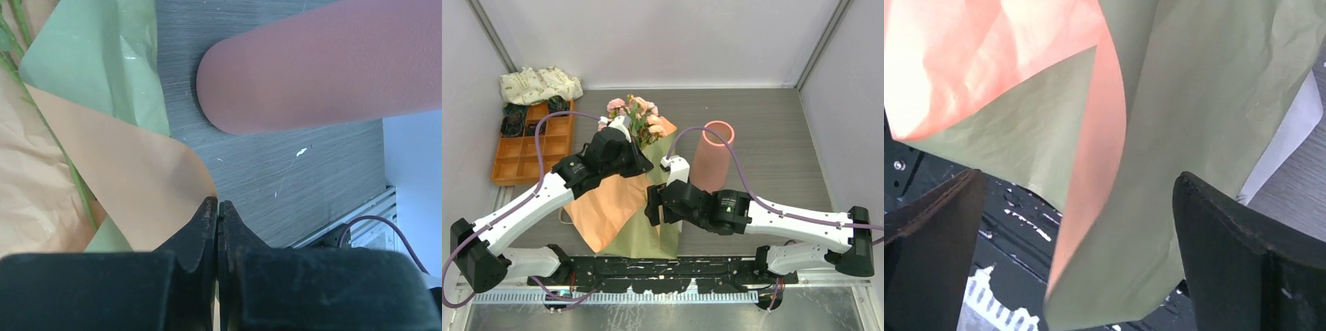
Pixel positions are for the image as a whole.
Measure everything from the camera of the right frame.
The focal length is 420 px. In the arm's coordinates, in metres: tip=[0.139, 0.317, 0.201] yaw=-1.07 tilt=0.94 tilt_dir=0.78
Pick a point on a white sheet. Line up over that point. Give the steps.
White sheet: at (1297, 126)
Going straight down, the gripper lands at: (1165, 157)
Offset right in the image ≈ 0.091 m
Offset up in the image ≈ 0.023 m
Image right, in the arm's axes = (cos(yaw), sin(yaw)) = (cos(-1.07), sin(-1.07)) = (0.480, -0.877)
Image up, in the arm's axes = (-sin(yaw), cos(yaw)) = (0.877, 0.480)
Move = offset right × image right + offset up × image up = 0.091 × (0.480, -0.877) + 0.023 × (0.877, 0.480) = (0.064, -0.069) m
New position = tip + move = (0.139, 0.317) + (0.064, -0.069) = (0.203, 0.248) m
Length of the move = √(0.064² + (-0.069)²) = 0.094 m
Lined up already (within 0.02 m)? 0.094 ≥ 0.02, so no
